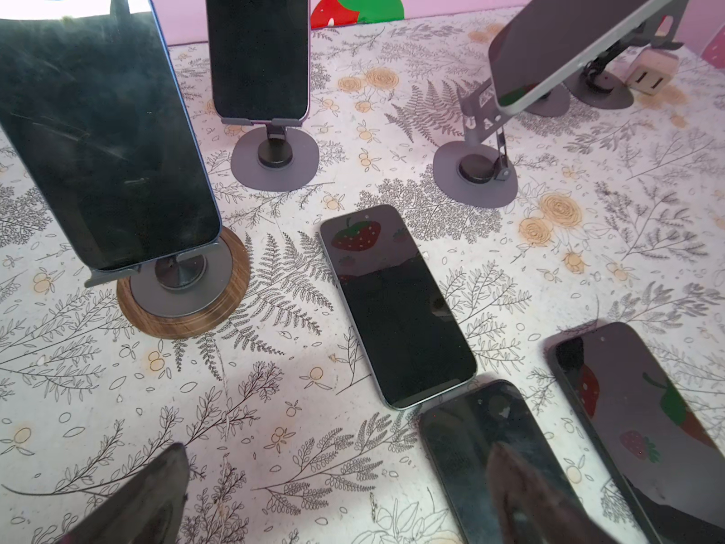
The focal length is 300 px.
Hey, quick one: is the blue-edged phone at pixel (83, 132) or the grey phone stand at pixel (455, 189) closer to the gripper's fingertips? the blue-edged phone
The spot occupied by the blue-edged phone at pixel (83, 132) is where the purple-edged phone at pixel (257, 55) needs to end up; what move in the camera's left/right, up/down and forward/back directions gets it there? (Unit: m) 0.055 m left / 0.088 m down / 0.080 m back
